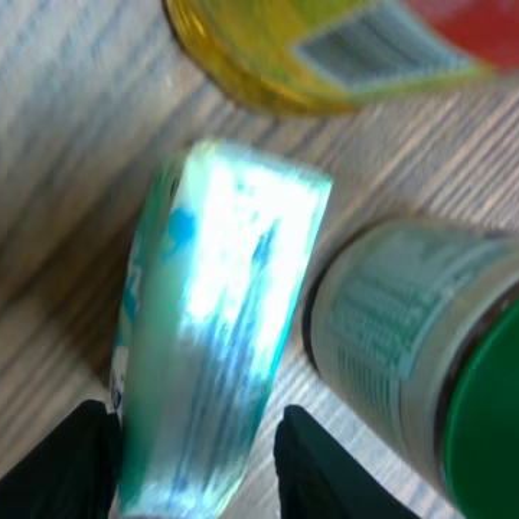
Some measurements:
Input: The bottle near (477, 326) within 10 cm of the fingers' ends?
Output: Yes
